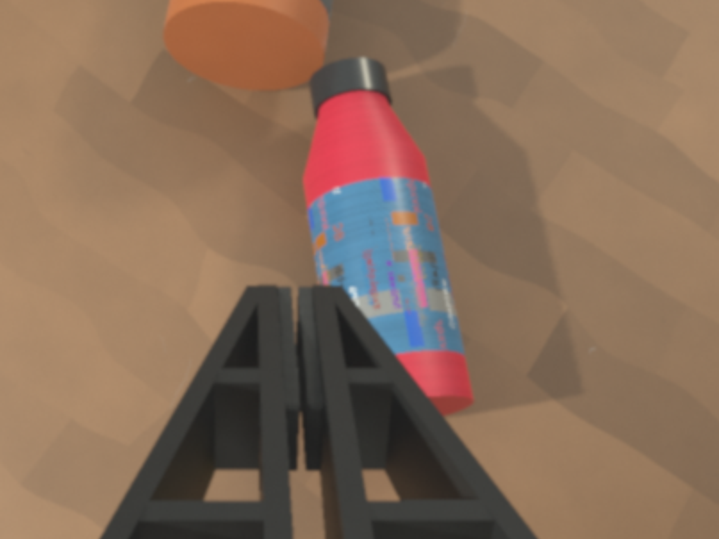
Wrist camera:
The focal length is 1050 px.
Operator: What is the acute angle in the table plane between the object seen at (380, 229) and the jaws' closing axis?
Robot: ~83 deg.
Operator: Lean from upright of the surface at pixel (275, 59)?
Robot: ~0 deg.
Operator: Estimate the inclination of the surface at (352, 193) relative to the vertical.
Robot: ~65 deg.
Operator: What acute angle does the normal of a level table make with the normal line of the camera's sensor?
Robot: ~20 deg.
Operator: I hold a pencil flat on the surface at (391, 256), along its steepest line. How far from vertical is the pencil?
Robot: ~90 deg.
